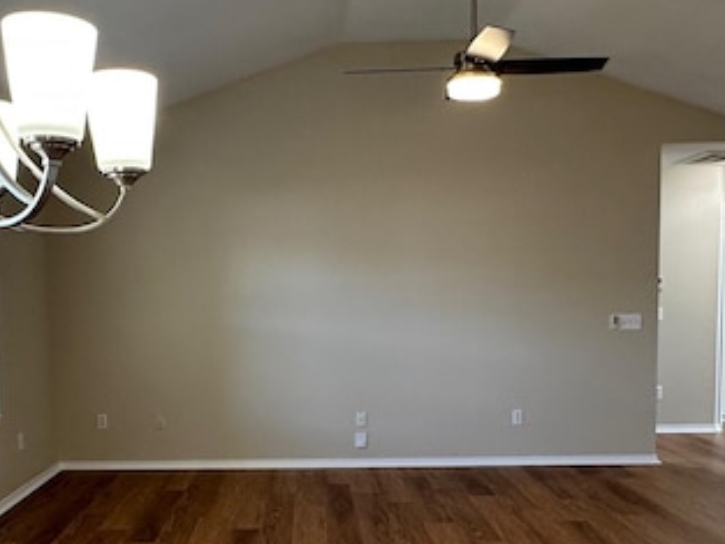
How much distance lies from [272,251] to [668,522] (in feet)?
10.7

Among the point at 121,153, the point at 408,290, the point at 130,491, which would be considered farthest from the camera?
the point at 408,290

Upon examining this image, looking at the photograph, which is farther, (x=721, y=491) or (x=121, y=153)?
(x=721, y=491)

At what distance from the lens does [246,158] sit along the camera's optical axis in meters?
5.72

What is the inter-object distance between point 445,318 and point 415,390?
1.98 feet

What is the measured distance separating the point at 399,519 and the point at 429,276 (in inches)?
81.2

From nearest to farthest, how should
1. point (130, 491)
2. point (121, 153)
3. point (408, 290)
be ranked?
point (121, 153) → point (130, 491) → point (408, 290)

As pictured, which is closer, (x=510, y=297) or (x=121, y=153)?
(x=121, y=153)

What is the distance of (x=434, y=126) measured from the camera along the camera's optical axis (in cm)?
588

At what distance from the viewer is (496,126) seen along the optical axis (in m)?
5.92

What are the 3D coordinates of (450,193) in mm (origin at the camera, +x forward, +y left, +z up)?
(5878, -650, 579)

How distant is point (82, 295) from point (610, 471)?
4.25 m

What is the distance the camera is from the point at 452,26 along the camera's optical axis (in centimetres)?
570

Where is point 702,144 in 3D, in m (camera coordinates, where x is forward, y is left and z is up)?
(6.04, -2.55, 0.93)

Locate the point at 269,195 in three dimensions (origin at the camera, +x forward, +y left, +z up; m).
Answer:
(5.73, 0.73, 0.57)

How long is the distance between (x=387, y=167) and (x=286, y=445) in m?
2.29

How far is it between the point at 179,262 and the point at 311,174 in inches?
47.8

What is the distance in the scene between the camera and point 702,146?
6.11m

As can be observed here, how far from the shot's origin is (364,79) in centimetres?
586

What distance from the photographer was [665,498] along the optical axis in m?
4.94

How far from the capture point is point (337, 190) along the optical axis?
5.79m

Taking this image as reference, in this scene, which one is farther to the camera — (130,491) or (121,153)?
(130,491)

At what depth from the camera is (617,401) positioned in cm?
592
